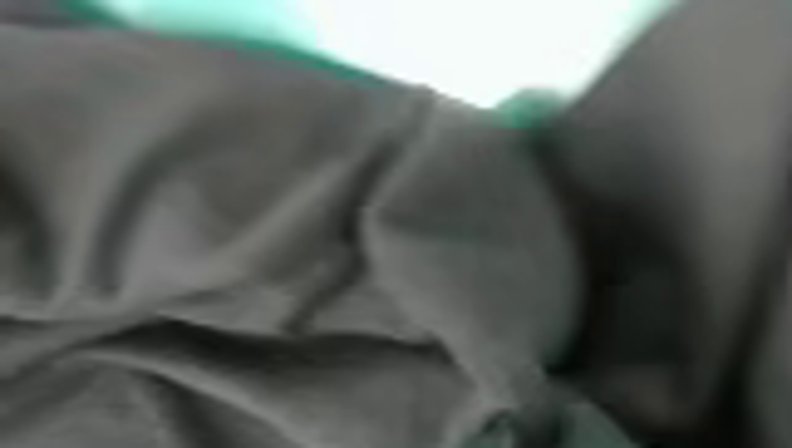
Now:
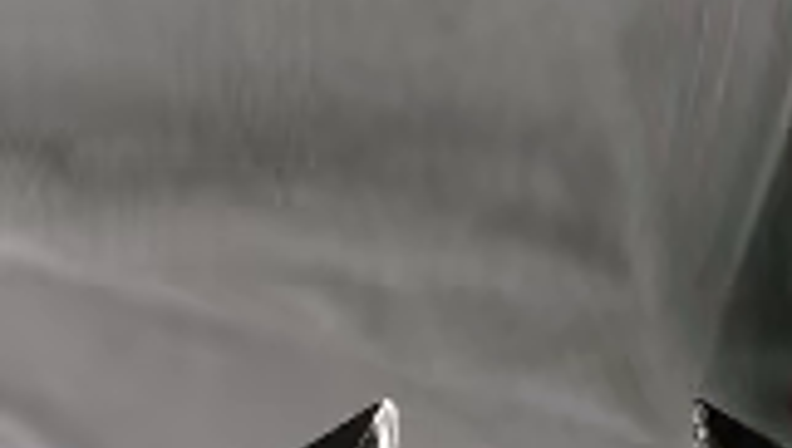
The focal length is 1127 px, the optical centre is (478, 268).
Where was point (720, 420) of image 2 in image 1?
on the gripper
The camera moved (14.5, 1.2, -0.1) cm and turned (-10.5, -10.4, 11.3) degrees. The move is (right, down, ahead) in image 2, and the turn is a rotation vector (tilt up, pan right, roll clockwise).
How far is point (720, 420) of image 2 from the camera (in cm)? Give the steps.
Match in image 1: it moves with the camera, so can't triangulate
Depth ≈ 15.7 cm
